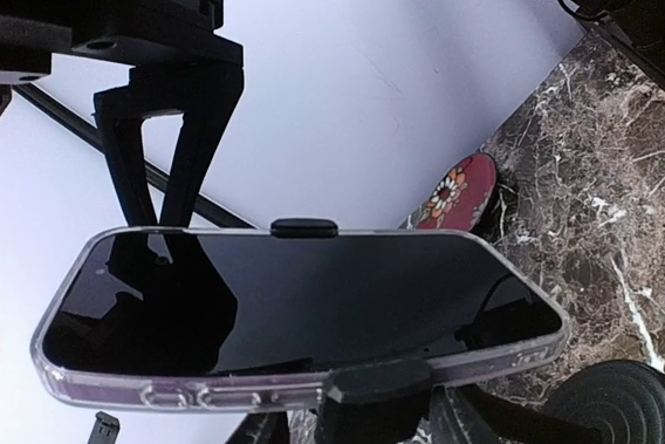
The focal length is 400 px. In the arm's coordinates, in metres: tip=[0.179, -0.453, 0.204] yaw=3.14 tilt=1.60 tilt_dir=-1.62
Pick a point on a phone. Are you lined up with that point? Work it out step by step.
Phone: at (166, 319)
Where the gripper would land, going straight down: (360, 407)
Error right in the image ≈ -0.008 m
Error up in the image ≈ 0.006 m
Image right, in the arm's axes = (cos(yaw), sin(yaw)) = (cos(3.14), sin(3.14)) = (-1.000, 0.002)
Image up, in the arm's axes = (-sin(yaw), cos(yaw)) = (-0.002, -1.000)
Move = error right × image right + error up × image up = -0.008 × (-1.000, 0.002) + 0.006 × (-0.002, -1.000) = (0.008, -0.006) m
New position = tip + move = (0.179, -0.453) + (0.008, -0.006) = (0.187, -0.459) m
Distance to move = √(0.008² + (-0.006)²) = 0.010 m
Lined up (within 0.02 m)? 0.010 < 0.02, so yes
